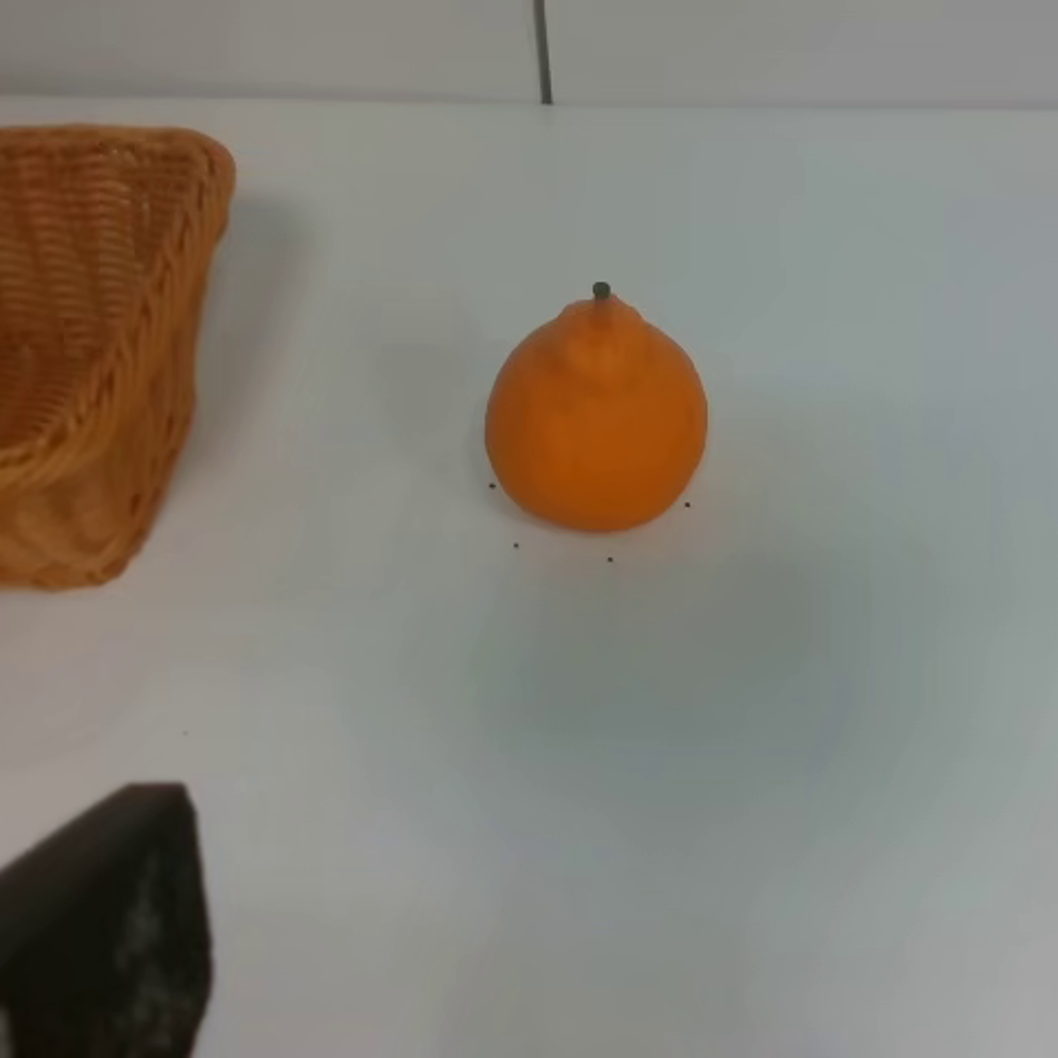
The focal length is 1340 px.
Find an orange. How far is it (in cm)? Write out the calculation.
Position in the image: (596, 419)
Edge pixels: (516, 503), (675, 344)
Apparent size = √((675 − 516)² + (503 − 344)²) = 225 px
Actual size ≈ 8.1 cm
Distance = focal length × actual size / apparent size = 1340 × 8.1 / 225 = 48.2 cm
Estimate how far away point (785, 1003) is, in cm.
38.3
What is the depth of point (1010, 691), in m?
0.451
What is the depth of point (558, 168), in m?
0.661
